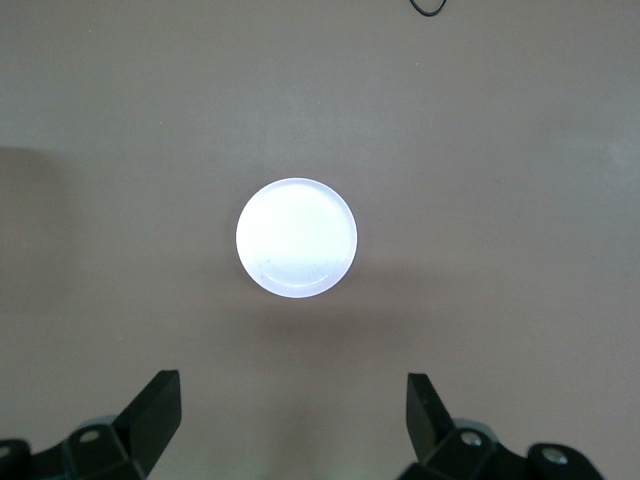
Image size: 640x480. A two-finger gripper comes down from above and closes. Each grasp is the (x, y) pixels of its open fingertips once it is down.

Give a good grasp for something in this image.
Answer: [[337, 250], [359, 256]]

